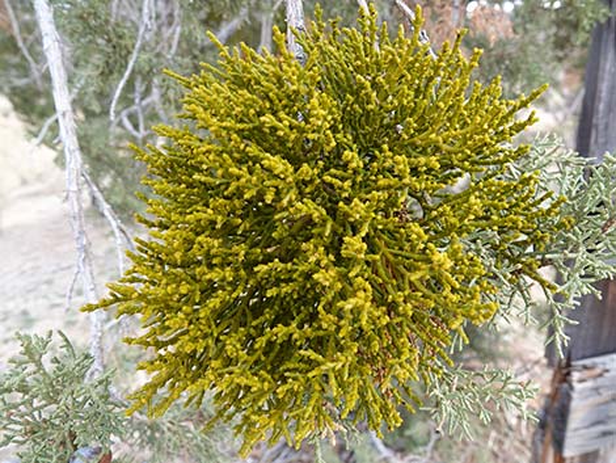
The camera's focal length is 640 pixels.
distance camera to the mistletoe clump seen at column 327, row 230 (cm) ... 32.4
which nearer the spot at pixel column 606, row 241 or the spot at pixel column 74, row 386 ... spot at pixel column 606, row 241
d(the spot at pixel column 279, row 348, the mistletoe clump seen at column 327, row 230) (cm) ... 7.2
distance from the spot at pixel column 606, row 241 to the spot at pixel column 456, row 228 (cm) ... 10.0
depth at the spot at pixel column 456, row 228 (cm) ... 34.1
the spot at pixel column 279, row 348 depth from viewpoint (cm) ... 34.6
